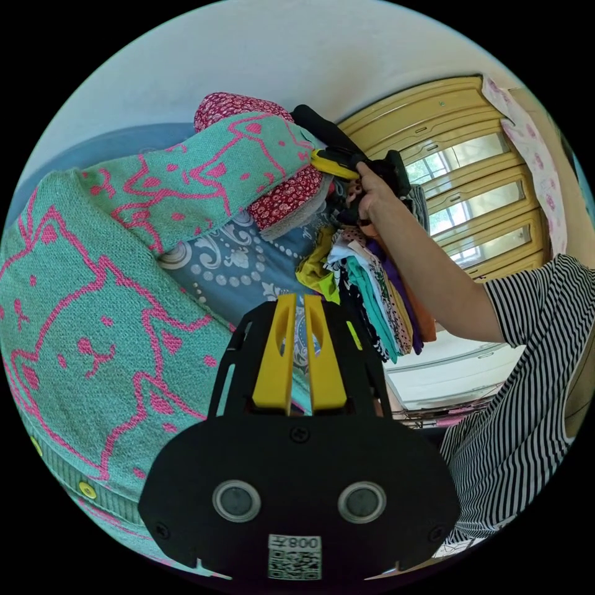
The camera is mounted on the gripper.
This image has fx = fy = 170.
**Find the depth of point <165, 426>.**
About 158 mm.

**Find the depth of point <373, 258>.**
About 444 mm.

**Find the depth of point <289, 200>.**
About 359 mm.

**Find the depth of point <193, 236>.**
About 281 mm.

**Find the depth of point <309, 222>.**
About 642 mm.

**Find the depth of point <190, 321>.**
About 232 mm.

